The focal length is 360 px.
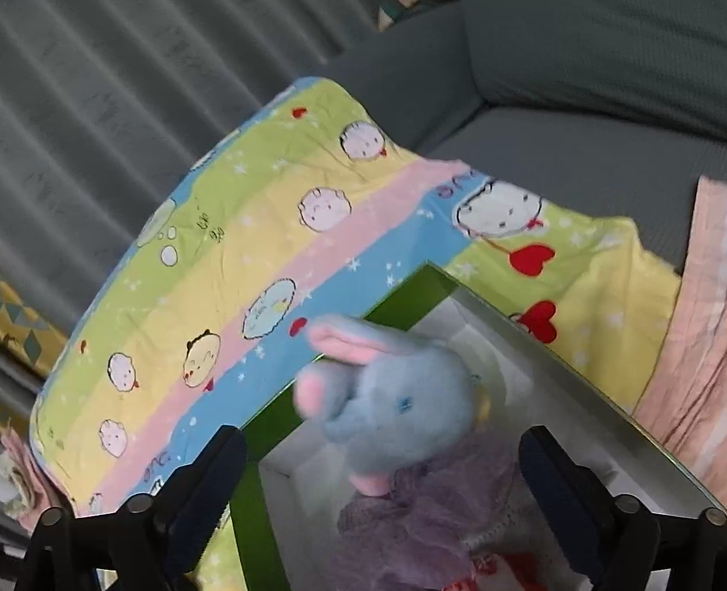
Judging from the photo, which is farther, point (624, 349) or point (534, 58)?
point (534, 58)

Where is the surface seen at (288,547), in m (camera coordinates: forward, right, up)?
(0.192, -0.053, -0.165)

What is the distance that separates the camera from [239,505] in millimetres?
194

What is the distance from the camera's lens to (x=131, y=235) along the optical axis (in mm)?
816

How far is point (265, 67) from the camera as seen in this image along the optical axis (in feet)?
2.768

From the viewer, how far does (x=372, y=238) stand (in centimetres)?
43.7

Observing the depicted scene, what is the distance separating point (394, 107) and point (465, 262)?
37.0cm

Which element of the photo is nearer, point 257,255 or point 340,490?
point 340,490

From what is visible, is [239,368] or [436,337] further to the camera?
[239,368]

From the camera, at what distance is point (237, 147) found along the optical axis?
52.4 centimetres

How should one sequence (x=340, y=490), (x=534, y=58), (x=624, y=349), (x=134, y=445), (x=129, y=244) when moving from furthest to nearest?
(x=129, y=244) → (x=134, y=445) → (x=534, y=58) → (x=340, y=490) → (x=624, y=349)

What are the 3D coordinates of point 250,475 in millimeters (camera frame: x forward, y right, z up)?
(229, -84, -129)

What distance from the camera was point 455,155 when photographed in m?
0.506

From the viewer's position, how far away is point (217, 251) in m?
0.534

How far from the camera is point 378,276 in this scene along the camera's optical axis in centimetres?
37.5

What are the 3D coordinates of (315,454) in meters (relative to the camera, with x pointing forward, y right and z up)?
(0.264, -0.040, -0.125)

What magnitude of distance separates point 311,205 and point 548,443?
0.498m

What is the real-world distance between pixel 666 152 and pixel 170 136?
3.369 ft

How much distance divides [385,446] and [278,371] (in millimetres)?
233

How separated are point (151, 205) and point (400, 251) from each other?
802 mm

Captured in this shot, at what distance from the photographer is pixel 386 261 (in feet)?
1.265

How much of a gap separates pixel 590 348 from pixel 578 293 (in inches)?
1.70

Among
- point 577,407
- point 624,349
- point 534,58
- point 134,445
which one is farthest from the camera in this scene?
point 134,445
